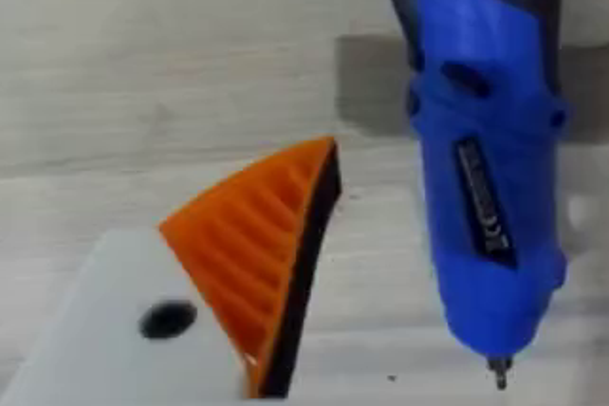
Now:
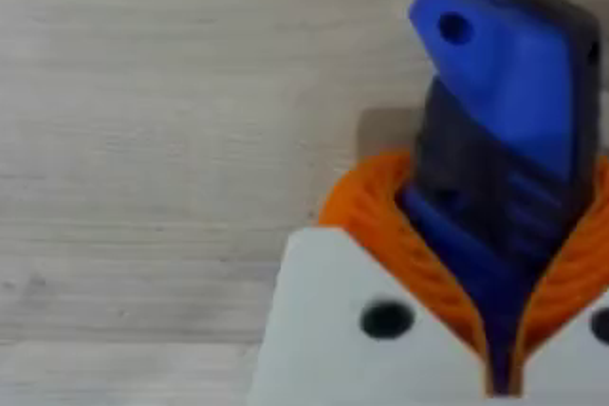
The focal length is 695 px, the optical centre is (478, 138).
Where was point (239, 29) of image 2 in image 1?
out of view
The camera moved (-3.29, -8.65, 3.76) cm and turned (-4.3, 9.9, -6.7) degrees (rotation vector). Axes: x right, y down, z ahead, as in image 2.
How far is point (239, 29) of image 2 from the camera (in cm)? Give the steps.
Same point in image 1: out of view, so can't triangulate
Estimated depth ≈ 17.0 cm
